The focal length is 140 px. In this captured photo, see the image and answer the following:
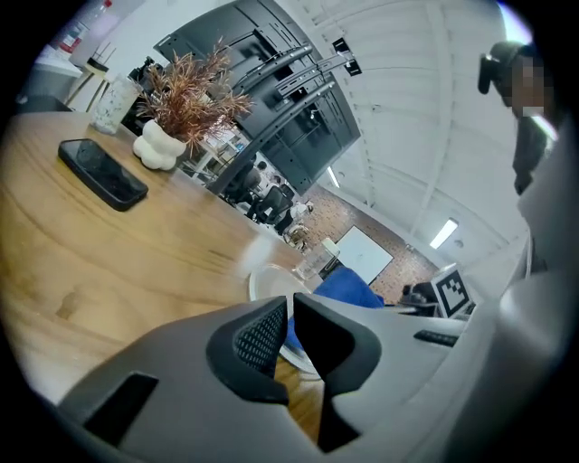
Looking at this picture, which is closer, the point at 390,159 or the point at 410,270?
the point at 390,159

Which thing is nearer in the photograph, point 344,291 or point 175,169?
point 344,291

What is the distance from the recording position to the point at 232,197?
7.386 ft

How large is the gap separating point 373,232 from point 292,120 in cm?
364.0

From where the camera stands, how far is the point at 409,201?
2.433 metres

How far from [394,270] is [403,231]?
1.102m

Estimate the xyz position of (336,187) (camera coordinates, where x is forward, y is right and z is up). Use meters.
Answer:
(4.124, 1.462, 1.352)

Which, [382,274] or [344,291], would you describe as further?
[382,274]

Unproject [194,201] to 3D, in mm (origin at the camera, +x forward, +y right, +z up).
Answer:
(277, -224, 67)

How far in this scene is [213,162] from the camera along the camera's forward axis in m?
2.625

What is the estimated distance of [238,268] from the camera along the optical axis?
0.232 metres

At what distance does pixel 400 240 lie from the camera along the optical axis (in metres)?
3.043

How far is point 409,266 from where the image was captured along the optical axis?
2.730 m

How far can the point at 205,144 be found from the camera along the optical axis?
5.067 ft

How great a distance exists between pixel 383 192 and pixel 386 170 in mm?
760

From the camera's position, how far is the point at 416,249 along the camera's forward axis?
108.76 inches

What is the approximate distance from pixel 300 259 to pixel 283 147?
1.931ft

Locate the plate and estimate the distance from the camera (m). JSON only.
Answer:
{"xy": [270, 282], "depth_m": 0.266}
